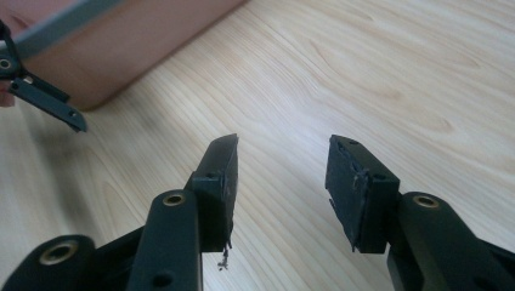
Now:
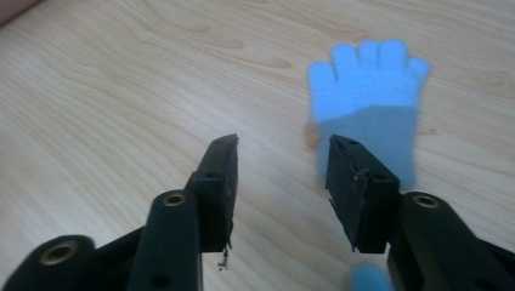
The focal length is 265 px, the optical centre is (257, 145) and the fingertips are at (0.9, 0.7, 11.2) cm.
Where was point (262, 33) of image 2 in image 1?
[478, 113]
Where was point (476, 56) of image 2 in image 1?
out of view
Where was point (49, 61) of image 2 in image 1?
[213, 107]
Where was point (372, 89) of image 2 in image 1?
out of view
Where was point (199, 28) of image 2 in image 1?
[387, 92]
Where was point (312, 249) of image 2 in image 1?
out of view
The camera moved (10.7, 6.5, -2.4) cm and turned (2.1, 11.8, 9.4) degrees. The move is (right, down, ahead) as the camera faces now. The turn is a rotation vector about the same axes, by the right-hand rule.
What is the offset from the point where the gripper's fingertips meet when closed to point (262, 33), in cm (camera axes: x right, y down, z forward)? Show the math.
Match in image 1: (478, 113)
Lens distortion: small
Corrected for the turn = (478, 113) rotated by (-2.1, -11.8, -9.4) degrees = (391, 99)
Disparity in x = 391 − 262 = 129 px
Pixels from centre = 391 − 257 = 134 px
Depth = (focal length × move right − pixels from centre × move ahead) / disparity = (265 × 10.7 − 134 × (-2.4)) / 129 = (2835.5 − (-321.6)) / 129 = 3157.1 / 129 = 24.5 cm
Right of the camera = (x − centre x) × depth / focal length = (262 − 257) × 24.5 / 265 = 0.5 cm
Down from the camera = (y − centre y) × depth / focal length = (33 − 145) × 24.5 / 265 = -10.4 cm
Offset = (right, down, depth) − fingertips = (0.5, -10.4, 24.5) − (0.9, 0.7, 11.2) = (-0.4, -11.1, 13.3) cm
Between the fingers? no
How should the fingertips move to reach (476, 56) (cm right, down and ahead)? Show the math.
Match in image 1: out of view, so can't triangulate
Depth by eye ≈ 20.8 cm
Right of the camera ≈ 17.4 cm
Down from the camera ≈ -7.1 cm
Offset = (right, down, depth) − fingertips = (17.4, -7.1, 20.8) − (0.9, 0.7, 11.2) = (16.5, -7.8, 9.6) cm
Between the fingers? no
